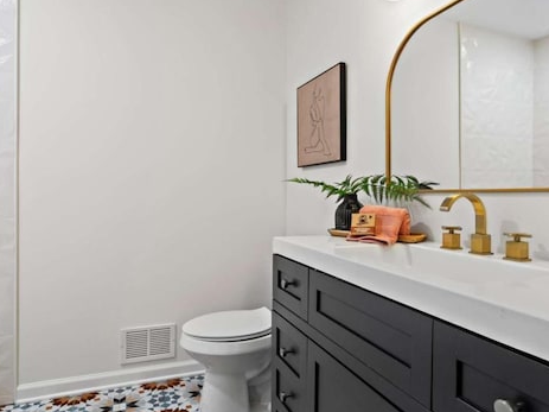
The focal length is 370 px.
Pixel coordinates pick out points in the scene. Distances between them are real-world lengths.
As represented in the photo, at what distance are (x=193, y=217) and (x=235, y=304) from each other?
605 millimetres

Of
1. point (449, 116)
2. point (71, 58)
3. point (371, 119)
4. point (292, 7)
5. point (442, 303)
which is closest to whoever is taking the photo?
point (442, 303)

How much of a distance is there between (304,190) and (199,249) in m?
0.73

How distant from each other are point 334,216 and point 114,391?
1523mm

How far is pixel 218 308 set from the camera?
2292 millimetres

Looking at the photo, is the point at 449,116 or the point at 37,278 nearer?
the point at 449,116

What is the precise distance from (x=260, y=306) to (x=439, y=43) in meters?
1.78

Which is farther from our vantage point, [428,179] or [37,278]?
[37,278]

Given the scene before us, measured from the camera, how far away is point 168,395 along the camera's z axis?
200cm

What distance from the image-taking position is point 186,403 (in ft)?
6.36

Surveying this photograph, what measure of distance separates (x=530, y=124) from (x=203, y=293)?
184 centimetres

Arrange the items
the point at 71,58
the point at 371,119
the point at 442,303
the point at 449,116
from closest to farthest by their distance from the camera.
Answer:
the point at 442,303 < the point at 449,116 < the point at 371,119 < the point at 71,58

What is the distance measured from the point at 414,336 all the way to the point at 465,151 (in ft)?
2.42

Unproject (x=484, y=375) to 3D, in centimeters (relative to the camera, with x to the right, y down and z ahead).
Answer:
(34, 27, 61)

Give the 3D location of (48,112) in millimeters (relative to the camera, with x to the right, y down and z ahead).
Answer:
(-1200, -497, 1923)

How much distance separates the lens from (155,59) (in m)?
2.12

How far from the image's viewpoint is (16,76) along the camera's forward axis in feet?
6.05

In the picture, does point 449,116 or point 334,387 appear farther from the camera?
point 449,116

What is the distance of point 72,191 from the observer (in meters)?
1.98

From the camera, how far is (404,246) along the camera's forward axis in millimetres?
1286

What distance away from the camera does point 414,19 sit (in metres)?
1.41

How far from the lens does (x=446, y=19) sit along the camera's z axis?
1.26 meters

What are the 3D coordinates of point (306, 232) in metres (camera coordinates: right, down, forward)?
(0.19, 0.15, 2.19)
